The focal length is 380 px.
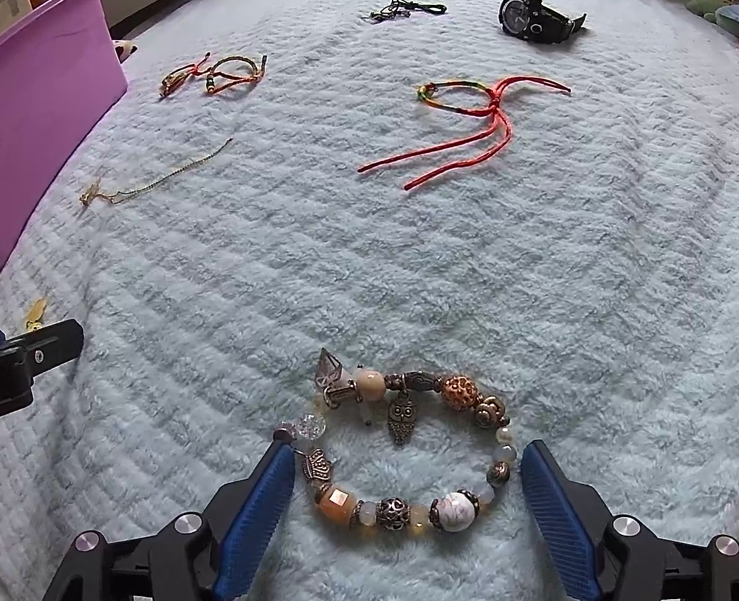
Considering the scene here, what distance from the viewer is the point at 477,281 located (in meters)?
0.14

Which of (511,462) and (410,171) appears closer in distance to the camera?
(511,462)

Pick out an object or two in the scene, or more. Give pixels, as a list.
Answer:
- beaded bracelet (400, 456)

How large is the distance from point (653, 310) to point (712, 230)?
7.8 cm

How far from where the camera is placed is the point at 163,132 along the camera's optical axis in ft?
0.80

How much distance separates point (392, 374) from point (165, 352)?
95 millimetres

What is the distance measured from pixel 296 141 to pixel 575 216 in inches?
5.95

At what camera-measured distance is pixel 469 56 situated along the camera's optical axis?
242 mm

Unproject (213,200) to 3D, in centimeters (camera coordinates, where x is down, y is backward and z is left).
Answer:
(-5.4, -18.3, 8.2)

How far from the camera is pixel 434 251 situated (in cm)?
14.6

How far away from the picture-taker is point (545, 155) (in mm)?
170

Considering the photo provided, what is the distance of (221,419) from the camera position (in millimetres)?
123

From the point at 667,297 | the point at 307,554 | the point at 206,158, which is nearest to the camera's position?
the point at 307,554

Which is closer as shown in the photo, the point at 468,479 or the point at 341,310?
the point at 468,479

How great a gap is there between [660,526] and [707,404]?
0.05 m

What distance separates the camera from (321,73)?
0.806 ft

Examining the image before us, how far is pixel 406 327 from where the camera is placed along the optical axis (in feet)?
0.43

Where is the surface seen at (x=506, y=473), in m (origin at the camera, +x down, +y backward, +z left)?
(0.051, -0.099, -0.040)
